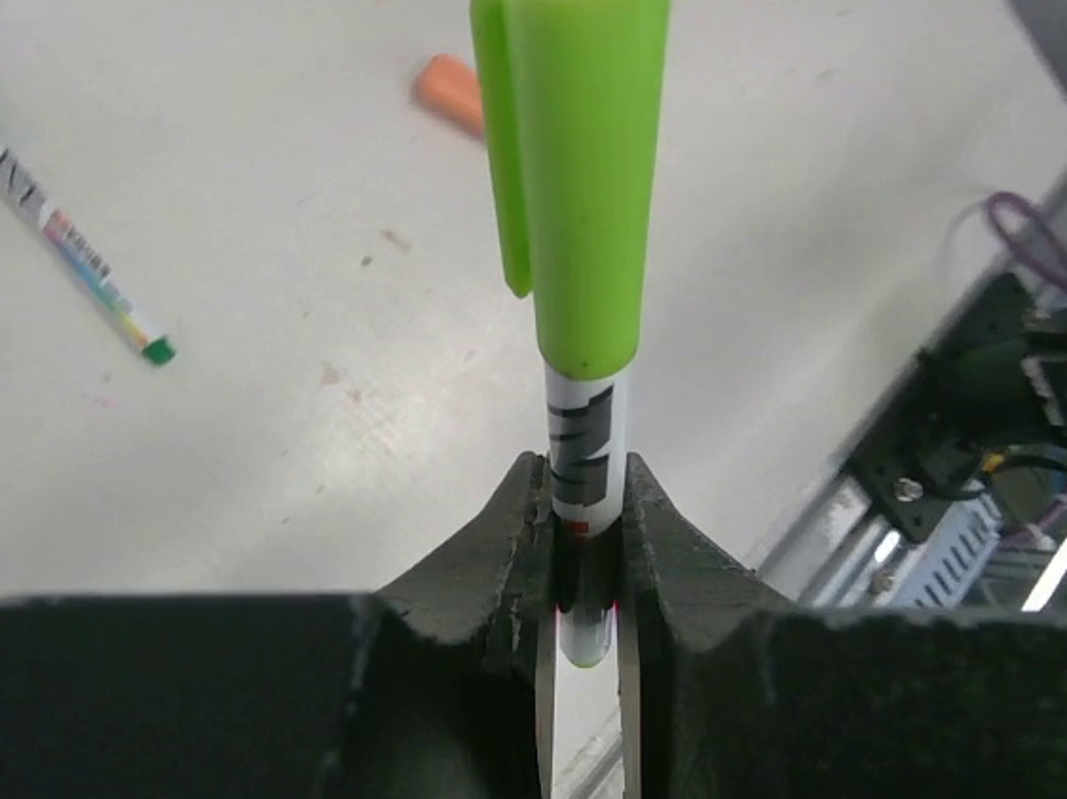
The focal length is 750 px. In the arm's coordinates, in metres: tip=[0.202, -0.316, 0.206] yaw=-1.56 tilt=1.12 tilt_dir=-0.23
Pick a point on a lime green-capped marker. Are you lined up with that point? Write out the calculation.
Lime green-capped marker: pixel (570, 21)
Spot straight below the gripper: (402, 494)
Gap right in the image ~ -0.045 m (as if seen from straight overhead; perspective puts the point's pixel right of the landing spot)
Gap up in the image ~ 0.025 m
Image right, in the arm's axes = (cos(yaw), sin(yaw)) = (cos(-1.56), sin(-1.56)) = (0.011, -1.000)
Image up, in the arm's axes = (-sin(yaw), cos(yaw)) = (1.000, 0.011)
Move = gap right * image right + gap up * image up = -0.045 * (0.011, -1.000) + 0.025 * (1.000, 0.011) = (0.025, 0.045) m
Target = tip + move = (0.202, -0.316) + (0.025, 0.045) = (0.227, -0.271) m
Distance to move = sqrt(0.025**2 + 0.045**2) = 0.051 m
Lined up (within 0.02 m)? 0.051 >= 0.02, so no
